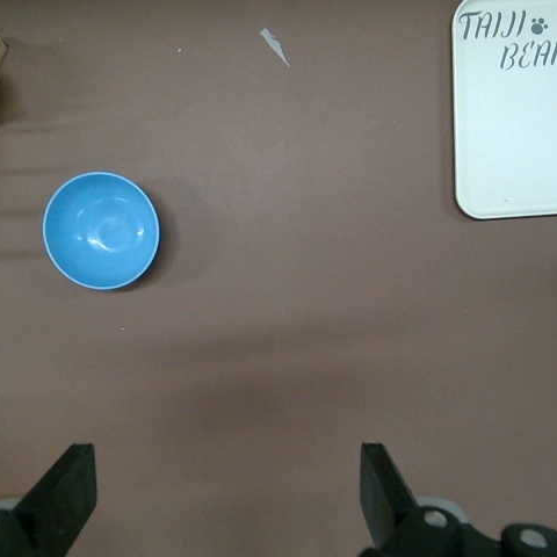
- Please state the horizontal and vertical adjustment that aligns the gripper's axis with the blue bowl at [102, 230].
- 18.1 cm left, 9.3 cm up.
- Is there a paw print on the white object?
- Yes, beside the lettering.
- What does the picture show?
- A brown surface seen from above holds a blue bowl, a white rounded-corner object with lettering and a small pale scrap, with dark gripper fingers at the bottom edge.
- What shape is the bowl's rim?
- Round
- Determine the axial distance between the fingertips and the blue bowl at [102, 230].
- 39.5 cm.
